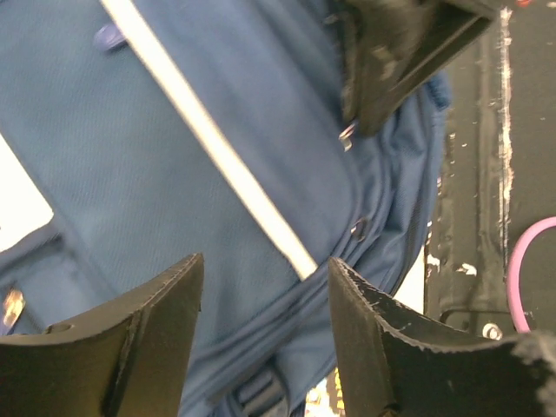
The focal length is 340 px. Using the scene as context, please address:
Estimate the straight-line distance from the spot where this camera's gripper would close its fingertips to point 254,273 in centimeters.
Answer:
3.9

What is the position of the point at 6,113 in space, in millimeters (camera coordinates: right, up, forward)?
(-164, 58, 198)

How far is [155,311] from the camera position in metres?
0.09

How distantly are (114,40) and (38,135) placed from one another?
7.1 centimetres

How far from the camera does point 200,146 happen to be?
0.617 ft

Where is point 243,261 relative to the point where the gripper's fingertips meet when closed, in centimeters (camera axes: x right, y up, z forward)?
(-1.4, -0.3, 3.7)

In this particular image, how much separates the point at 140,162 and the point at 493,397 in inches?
7.47

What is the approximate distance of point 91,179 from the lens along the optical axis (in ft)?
0.63

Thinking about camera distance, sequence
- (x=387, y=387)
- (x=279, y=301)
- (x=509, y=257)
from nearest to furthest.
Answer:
(x=387, y=387)
(x=279, y=301)
(x=509, y=257)

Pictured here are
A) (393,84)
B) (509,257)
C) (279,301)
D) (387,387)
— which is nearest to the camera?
(387,387)

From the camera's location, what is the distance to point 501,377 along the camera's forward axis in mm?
39

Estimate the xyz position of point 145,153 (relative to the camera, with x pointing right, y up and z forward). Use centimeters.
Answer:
(-7.8, 3.3, 19.0)

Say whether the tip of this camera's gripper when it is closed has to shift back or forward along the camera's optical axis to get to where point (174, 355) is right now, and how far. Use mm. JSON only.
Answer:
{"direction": "back", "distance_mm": 40}

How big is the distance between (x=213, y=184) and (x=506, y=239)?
0.23 meters

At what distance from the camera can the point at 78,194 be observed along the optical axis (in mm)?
191

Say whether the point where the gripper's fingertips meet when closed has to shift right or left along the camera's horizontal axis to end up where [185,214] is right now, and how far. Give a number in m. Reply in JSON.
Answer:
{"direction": "left", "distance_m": 0.046}

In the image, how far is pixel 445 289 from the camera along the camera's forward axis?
0.871 ft

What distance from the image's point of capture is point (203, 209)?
18.7 cm

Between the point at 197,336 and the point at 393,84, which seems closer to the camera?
the point at 393,84

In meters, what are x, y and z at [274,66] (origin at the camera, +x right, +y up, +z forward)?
(-0.005, 0.082, 0.192)

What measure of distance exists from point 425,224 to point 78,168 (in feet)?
0.68

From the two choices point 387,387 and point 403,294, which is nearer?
point 387,387

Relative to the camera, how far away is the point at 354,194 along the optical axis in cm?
19.2

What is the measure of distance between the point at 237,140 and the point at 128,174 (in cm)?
6.5

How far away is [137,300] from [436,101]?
0.19 m

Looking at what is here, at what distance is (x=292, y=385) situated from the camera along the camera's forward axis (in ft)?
0.69

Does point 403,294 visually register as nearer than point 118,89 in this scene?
No
